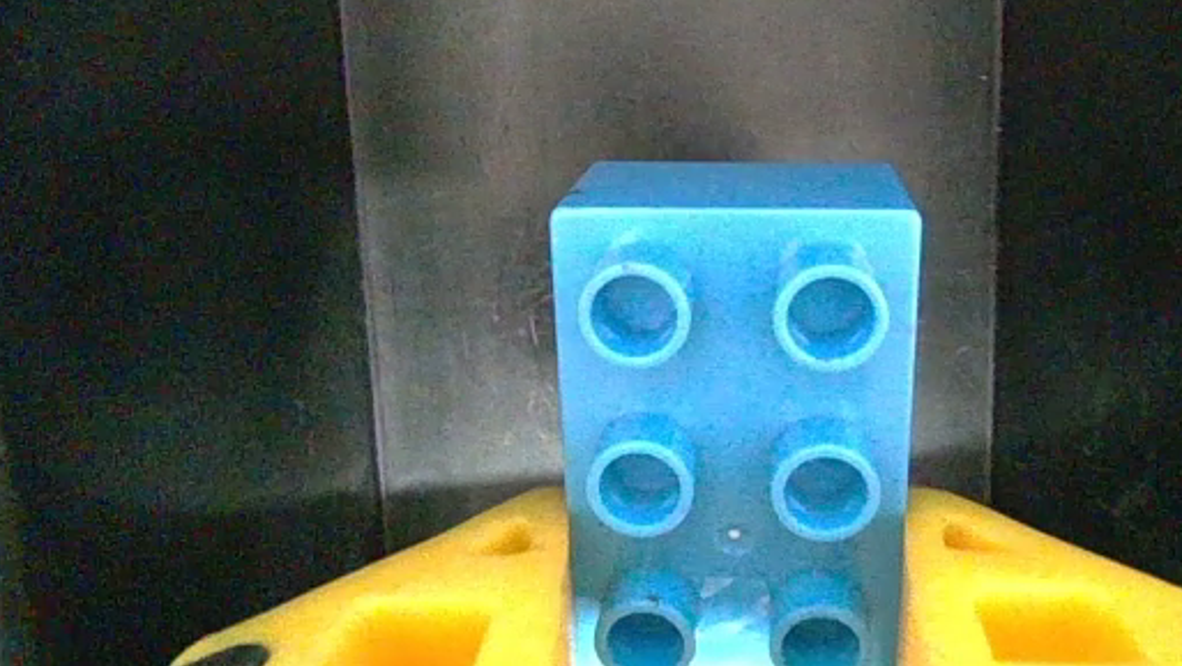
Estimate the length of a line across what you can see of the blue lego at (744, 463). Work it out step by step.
Real size ≈ 3.1 cm
Edge pixels: (565, 463), (906, 463)
Size in pixels = 906 − 565 = 341 px
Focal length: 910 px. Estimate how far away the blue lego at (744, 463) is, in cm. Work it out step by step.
Distance = focal length × real size / size in pixels = 910 × 3.1 / 341 = 8.3 cm
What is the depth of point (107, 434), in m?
0.08
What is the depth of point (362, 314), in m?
0.13
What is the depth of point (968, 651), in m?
0.06
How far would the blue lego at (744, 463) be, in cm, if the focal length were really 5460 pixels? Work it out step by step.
Distance = focal length × real size / size in pixels = 5460 × 3.1 / 341 = 49.6 cm
